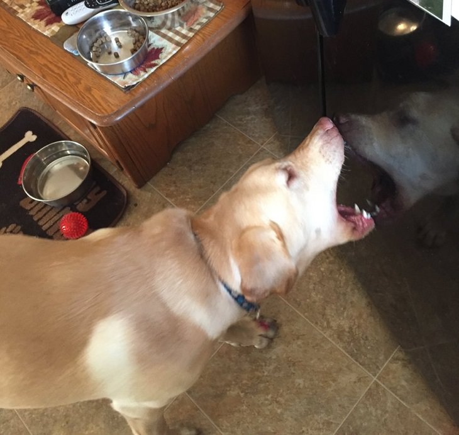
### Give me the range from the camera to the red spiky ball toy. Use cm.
179 centimetres

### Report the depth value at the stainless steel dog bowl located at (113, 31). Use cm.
175 centimetres

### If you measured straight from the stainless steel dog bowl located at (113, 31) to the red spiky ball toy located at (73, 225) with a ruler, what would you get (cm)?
47 centimetres

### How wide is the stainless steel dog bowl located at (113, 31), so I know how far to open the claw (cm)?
16 centimetres

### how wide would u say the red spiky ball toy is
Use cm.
7 centimetres

